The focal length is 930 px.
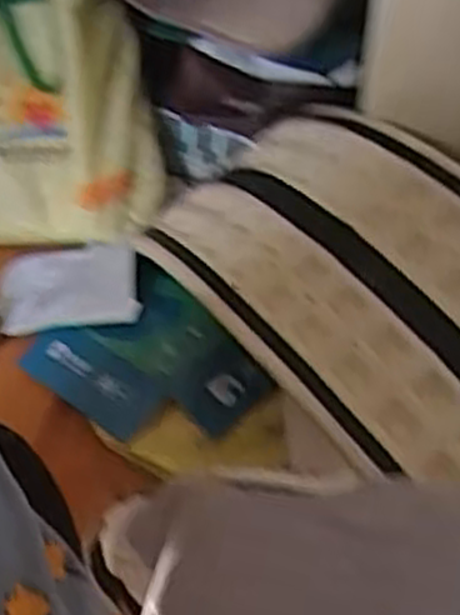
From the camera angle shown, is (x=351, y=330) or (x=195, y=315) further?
(x=195, y=315)

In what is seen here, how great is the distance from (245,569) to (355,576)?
5.5cm

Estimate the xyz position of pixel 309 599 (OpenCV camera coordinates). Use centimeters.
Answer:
(3.9, 14.2, 44.3)

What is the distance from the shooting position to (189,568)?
0.476m

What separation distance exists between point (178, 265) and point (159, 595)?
1.975 feet

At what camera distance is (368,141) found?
1.017 m

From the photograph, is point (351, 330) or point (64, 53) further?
point (64, 53)

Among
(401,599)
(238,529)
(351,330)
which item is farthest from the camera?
(351,330)

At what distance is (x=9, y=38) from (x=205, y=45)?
10.76 inches

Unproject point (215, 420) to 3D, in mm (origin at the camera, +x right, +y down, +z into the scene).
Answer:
(-16, 128, 1045)

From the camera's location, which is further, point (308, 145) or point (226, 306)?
point (308, 145)

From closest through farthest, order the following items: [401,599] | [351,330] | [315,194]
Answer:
[401,599], [351,330], [315,194]

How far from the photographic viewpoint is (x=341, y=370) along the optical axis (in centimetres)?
87.4

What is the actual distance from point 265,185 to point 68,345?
30.7 centimetres

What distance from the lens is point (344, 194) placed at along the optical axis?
98.9 centimetres

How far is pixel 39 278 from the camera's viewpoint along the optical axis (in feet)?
4.450

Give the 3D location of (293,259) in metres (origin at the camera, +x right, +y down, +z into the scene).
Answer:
(0.064, -0.048, 0.953)

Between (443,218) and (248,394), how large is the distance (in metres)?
0.291

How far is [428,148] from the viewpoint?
3.119 ft

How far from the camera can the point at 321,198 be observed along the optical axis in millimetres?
1021

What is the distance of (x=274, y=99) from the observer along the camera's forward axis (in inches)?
53.81

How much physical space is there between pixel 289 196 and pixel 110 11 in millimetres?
449

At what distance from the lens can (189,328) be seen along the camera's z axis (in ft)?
3.682
